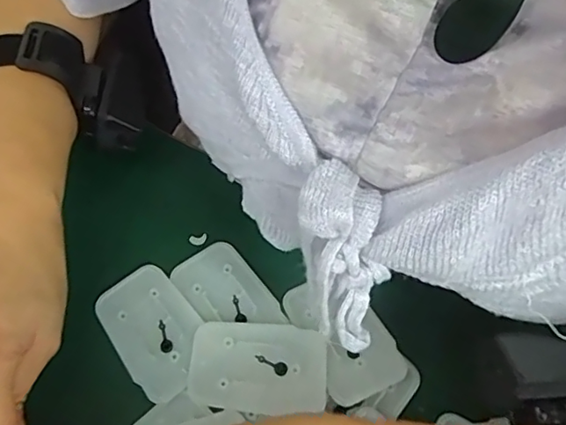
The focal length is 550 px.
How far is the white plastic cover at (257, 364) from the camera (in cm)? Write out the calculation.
Edges: (188, 372), (326, 371)
True size ≈ 7.2 cm
Apparent size = √((326 − 188)² + (372 − 371)²) = 138 px
Distance = focal length × true size ÷ apparent size = 550 × 7.2 ÷ 138 = 28.7 cm
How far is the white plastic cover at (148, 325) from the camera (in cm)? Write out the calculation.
Edges: (114, 285), (186, 388)
True size ≈ 6.8 cm
Apparent size = √((186 − 114)² + (388 − 285)²) = 126 px
Distance = focal length × true size ÷ apparent size = 550 × 6.8 ÷ 126 = 29.7 cm
